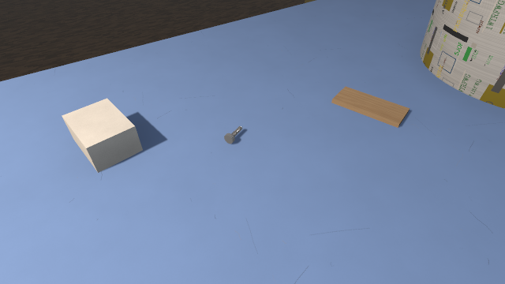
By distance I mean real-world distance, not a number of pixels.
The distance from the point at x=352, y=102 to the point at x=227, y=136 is 0.139 meters.
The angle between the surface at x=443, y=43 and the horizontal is 88°.
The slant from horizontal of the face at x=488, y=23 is 89°.
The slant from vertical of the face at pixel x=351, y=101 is 89°.
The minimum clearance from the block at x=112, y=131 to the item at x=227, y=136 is 0.073 meters.
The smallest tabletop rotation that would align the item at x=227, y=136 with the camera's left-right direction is 58°.
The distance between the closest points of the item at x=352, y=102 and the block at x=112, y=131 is 0.196 meters.
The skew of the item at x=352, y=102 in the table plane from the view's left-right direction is 38°.
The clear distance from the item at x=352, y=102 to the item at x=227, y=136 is 0.106 meters.
